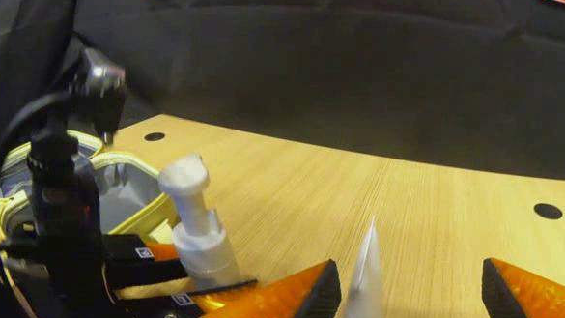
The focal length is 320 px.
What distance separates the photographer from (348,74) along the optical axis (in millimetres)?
518

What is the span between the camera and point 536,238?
0.316 metres

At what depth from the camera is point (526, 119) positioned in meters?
0.401

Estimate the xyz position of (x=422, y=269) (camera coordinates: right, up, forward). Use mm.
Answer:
(153, -153, 321)

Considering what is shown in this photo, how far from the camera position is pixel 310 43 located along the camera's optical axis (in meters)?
0.516

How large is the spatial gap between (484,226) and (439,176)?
6.35 inches

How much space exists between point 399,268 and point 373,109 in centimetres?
32.8

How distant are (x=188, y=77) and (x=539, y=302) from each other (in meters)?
0.759

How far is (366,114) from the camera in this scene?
21.66 inches

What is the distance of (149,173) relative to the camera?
42.1 centimetres

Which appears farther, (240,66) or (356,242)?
(240,66)

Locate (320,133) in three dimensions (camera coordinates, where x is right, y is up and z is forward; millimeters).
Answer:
(76, 57, 627)

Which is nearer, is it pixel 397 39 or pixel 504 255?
pixel 504 255

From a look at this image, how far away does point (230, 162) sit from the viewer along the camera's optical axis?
60.6cm

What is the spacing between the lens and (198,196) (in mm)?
209

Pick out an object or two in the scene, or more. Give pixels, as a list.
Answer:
- standing tube (364, 304)

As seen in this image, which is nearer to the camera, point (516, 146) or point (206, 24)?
point (516, 146)

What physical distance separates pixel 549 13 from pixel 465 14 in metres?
0.139
